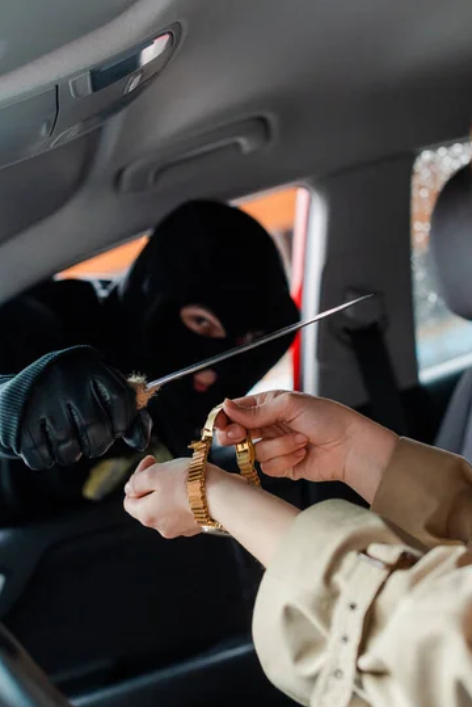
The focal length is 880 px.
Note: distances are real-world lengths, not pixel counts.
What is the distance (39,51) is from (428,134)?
81cm

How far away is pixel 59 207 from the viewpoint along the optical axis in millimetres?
1274

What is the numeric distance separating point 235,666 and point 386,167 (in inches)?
34.4

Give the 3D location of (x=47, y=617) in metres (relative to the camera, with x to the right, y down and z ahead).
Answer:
(-0.31, 0.43, 1.45)

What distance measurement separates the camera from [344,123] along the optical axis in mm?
1383

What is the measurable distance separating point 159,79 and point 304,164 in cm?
42

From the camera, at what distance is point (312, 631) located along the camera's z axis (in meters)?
0.62

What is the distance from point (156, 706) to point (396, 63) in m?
1.09

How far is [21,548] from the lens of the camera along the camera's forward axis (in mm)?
1421

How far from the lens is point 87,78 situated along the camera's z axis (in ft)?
3.02

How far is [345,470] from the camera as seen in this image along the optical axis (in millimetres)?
989

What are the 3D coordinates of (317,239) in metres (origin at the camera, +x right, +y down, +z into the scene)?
(0.14, -0.20, 1.51)

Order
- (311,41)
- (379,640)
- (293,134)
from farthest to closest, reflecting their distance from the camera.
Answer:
(293,134) → (311,41) → (379,640)

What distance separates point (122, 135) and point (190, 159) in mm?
168

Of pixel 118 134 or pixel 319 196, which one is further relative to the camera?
pixel 319 196

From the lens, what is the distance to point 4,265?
4.18 ft

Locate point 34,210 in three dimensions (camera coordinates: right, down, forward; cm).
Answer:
(-29, -20, 125)

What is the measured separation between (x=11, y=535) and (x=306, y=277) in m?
0.63

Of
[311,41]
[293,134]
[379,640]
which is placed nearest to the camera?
[379,640]

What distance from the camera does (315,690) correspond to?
2.04ft

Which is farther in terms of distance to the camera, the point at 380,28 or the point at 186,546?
the point at 186,546

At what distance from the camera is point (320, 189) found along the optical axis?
4.87 ft

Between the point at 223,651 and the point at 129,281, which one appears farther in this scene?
the point at 223,651
